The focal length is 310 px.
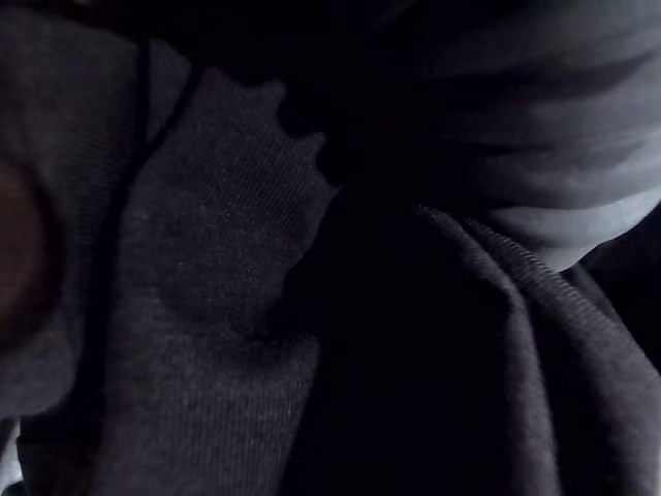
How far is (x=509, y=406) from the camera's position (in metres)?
0.051

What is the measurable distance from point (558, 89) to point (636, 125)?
0.014 meters

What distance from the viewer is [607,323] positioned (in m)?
0.060

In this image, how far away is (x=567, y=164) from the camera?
5.8cm

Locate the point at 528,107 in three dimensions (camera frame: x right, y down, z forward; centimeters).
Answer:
(3.2, -2.5, 5.3)

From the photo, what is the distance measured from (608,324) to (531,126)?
41 millimetres

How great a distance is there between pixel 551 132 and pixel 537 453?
0.175 ft

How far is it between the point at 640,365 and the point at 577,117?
1.81 inches

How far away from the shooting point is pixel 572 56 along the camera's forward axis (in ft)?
0.157

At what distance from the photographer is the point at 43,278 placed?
0.221ft

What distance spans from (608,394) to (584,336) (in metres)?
0.010

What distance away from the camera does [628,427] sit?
0.051 meters

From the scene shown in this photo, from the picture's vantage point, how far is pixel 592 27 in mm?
47

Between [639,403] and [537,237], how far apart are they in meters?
0.034

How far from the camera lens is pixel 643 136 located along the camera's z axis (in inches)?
2.03

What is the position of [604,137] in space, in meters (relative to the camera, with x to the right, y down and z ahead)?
(0.045, -0.020, 0.053)

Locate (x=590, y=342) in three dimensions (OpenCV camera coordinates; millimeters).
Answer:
(46, 16, 56)

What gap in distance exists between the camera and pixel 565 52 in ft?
0.157
